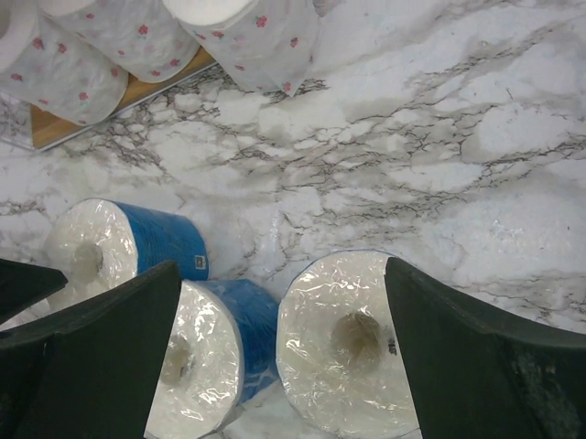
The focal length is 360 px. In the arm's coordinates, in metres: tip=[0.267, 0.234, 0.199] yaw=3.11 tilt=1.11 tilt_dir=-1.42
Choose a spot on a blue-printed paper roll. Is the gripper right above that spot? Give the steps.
Blue-printed paper roll: pixel (103, 242)
Going straight down, the gripper lands at: (331, 277)
Error right in the image ≈ -0.190 m
Error up in the image ≈ 0.033 m
Image right, in the arm's axes = (cos(yaw), sin(yaw)) = (cos(3.11), sin(3.11)) = (-1.000, 0.032)
Image up, in the arm's axes = (-sin(yaw), cos(yaw)) = (-0.032, -1.000)
Move = error right × image right + error up × image up = -0.190 × (-1.000, 0.032) + 0.033 × (-0.032, -1.000) = (0.189, -0.039) m
Goal = tip + move = (0.267, 0.234) + (0.189, -0.039) = (0.456, 0.195) m
Distance to move = √(0.189² + (-0.039)²) = 0.193 m
Lined up (within 0.02 m)? 0.193 ≥ 0.02, so no
